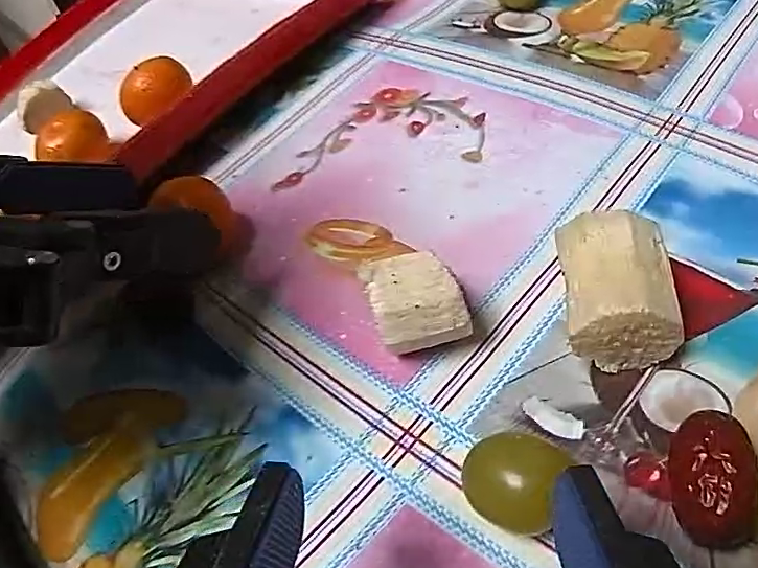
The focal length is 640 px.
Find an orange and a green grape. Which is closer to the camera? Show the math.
Orange: pixel (155, 83), depth ≈ 26.2 cm
Green grape: pixel (509, 474), depth ≈ 13.9 cm
Comparison: 13.9 < 26.2
Closer: green grape
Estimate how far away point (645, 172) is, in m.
0.210
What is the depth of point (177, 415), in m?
0.190
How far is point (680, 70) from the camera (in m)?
0.242
